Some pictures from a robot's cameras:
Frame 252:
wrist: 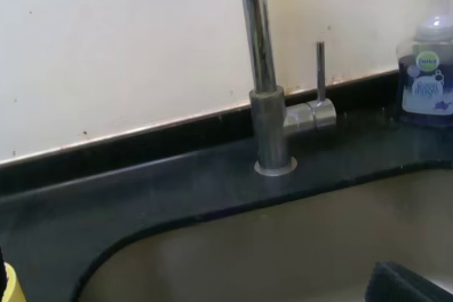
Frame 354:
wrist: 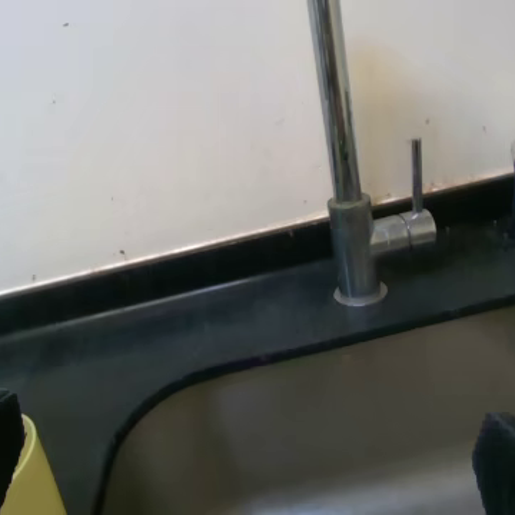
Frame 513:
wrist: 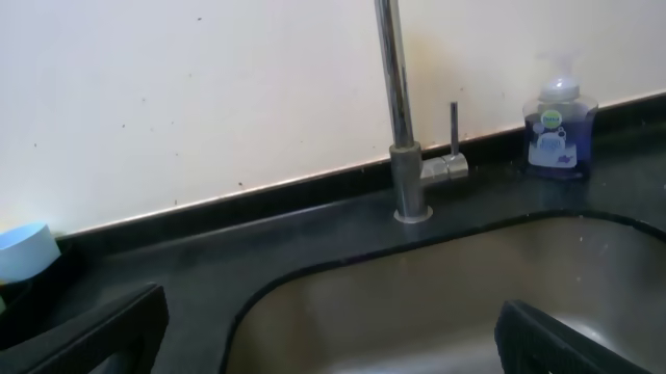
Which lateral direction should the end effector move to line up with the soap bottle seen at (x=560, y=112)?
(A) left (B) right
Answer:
B
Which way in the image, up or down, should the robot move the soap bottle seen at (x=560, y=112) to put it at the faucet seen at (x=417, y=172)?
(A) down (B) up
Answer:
A
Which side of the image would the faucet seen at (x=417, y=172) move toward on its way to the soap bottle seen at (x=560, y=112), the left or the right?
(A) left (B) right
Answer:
B
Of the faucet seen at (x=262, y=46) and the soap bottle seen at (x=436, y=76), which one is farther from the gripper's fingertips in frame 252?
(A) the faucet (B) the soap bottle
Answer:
B
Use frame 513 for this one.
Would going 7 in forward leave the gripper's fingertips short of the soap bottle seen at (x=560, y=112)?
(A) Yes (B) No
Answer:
A
